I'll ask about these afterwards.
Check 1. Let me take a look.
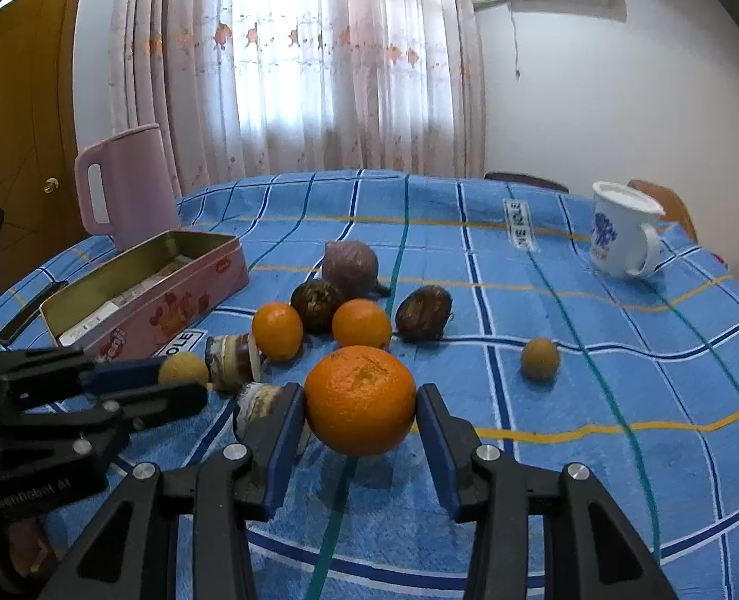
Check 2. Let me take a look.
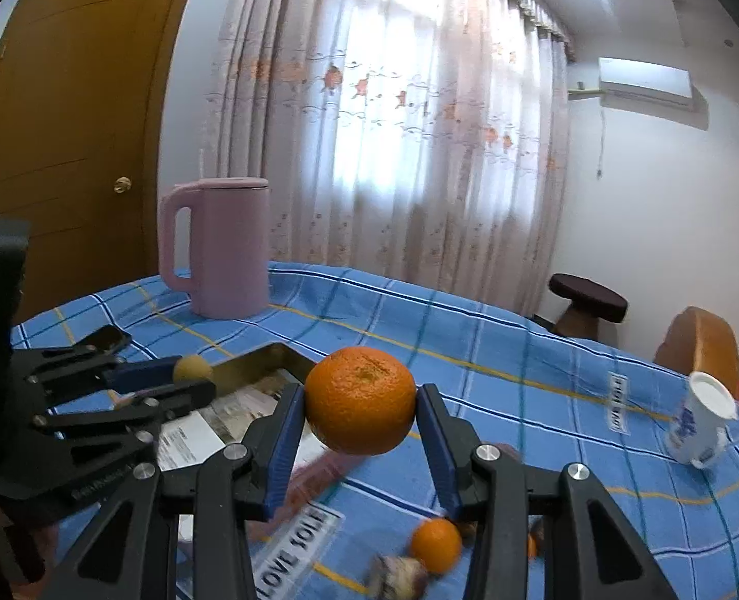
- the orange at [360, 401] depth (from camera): 4.2 in.
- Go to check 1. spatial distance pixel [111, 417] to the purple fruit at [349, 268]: 7.4 in.
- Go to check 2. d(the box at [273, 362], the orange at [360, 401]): 10.1 in.
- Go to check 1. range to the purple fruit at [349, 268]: 9.3 in.
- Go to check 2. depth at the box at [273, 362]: 13.3 in.
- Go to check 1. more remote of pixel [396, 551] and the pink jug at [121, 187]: The pink jug at [121, 187].
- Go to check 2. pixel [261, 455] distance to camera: 2.9 in.
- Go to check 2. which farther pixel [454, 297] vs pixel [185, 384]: Pixel [454, 297].
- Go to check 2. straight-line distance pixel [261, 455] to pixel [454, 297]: 17.3 in.
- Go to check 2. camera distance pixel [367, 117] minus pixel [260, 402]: 33.0 in.
